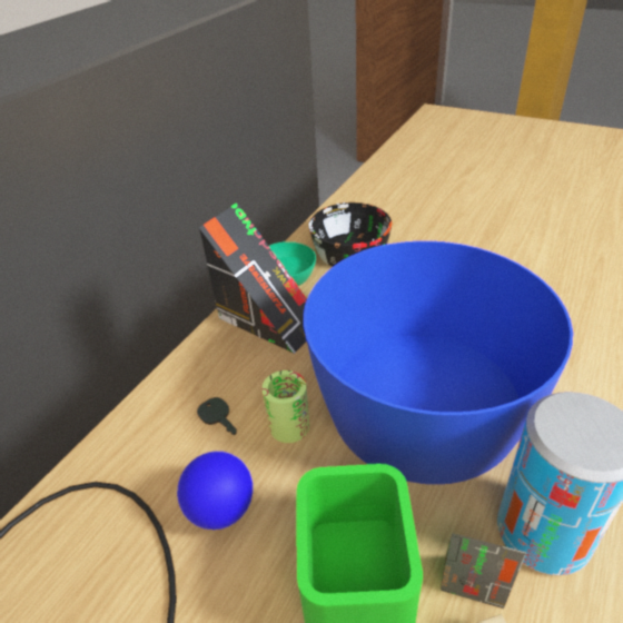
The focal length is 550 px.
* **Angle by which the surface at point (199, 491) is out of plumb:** 55 degrees
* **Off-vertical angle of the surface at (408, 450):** 10 degrees
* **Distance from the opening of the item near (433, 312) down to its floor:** 10 centimetres
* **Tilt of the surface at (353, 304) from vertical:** 9 degrees
